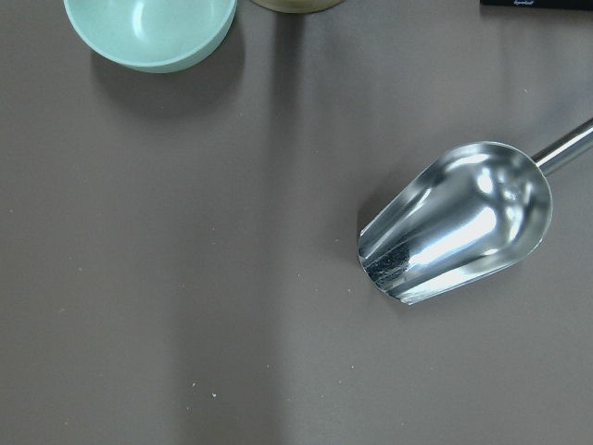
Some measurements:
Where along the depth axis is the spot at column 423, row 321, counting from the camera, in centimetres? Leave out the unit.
35.4
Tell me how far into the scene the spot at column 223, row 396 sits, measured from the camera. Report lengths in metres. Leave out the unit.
0.357
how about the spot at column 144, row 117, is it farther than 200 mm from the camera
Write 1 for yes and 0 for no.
1
